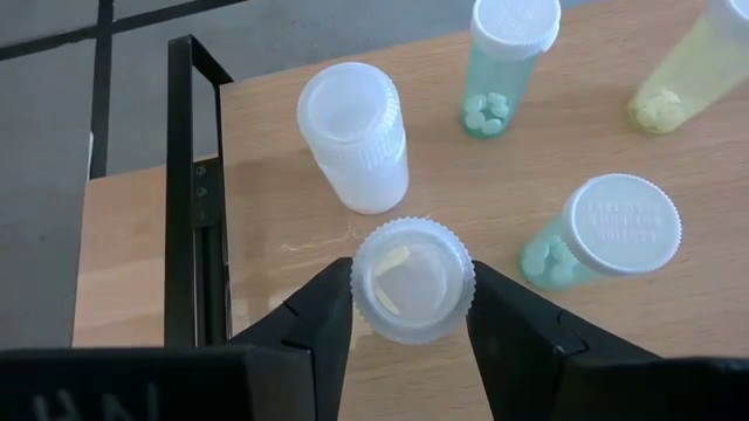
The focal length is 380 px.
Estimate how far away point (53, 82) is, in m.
1.510
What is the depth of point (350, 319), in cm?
8.5
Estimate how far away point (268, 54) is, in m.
1.381
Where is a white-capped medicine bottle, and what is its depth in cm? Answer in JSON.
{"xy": [413, 281], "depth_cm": 9.5}
